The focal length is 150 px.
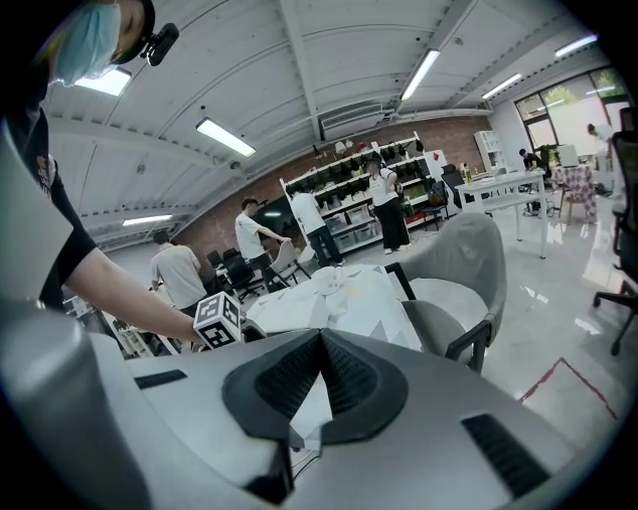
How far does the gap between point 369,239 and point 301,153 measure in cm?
253.4

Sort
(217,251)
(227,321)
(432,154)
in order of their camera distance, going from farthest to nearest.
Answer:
(217,251), (432,154), (227,321)

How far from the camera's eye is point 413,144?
8.293ft

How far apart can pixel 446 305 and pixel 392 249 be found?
1.406m

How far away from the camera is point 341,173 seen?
2.771m

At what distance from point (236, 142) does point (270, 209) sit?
154.6 centimetres

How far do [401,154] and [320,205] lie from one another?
1.993 m

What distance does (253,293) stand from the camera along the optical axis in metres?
3.307

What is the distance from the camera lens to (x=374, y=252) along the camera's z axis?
2754 millimetres

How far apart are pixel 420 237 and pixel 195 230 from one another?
5.870 metres

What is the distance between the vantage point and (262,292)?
3296 millimetres

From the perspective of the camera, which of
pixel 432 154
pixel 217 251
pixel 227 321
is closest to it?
pixel 227 321

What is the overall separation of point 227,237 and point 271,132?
9.547ft

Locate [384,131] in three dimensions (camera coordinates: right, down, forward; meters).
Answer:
(1.561, -2.948, 2.852)

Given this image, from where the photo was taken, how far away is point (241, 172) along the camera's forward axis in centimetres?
320.1

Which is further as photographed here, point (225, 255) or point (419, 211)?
point (225, 255)

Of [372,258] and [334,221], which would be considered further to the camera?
[334,221]

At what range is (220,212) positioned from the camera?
374.5 cm

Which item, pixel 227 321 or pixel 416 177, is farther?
pixel 416 177

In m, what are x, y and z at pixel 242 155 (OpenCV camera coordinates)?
(-1.639, -2.115, 2.695)

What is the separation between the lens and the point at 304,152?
123.66 inches

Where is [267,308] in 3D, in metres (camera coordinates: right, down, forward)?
(-0.193, 0.199, 0.534)

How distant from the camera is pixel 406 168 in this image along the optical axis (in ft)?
8.511
